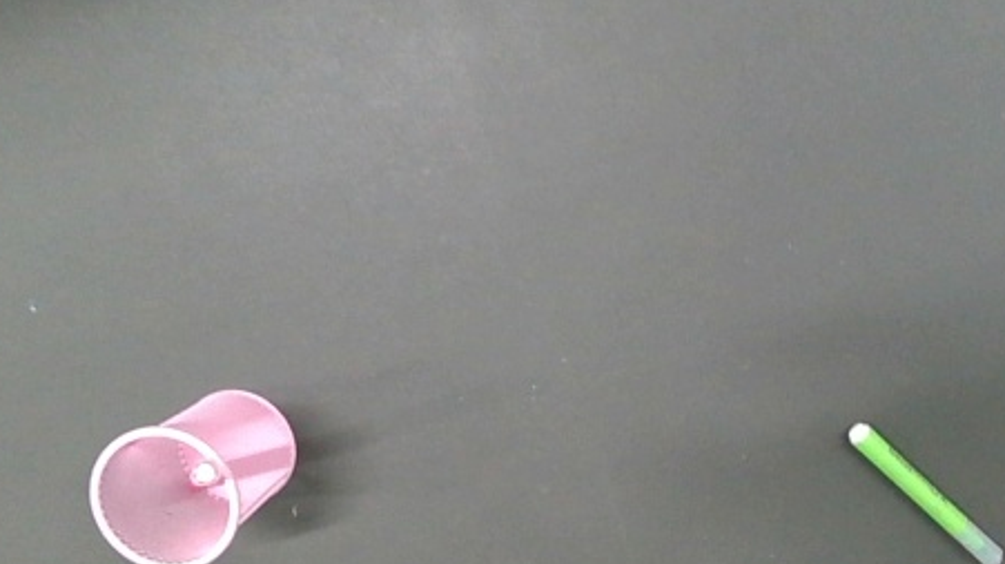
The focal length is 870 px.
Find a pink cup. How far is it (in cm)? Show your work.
Location: (174, 487)
Edge pixels: (115, 548), (263, 400)
Span in the image = sqrt((263 - 115)^2 + (548 - 400)^2) = 209 px
Physical span: about 12.6 cm
Distance = focal length * physical span / span in the image = 870 * 12.6 / 209 = 52.4 cm
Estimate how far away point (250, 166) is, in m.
0.56
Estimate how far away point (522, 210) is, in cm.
55.7
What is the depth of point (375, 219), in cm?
56.5
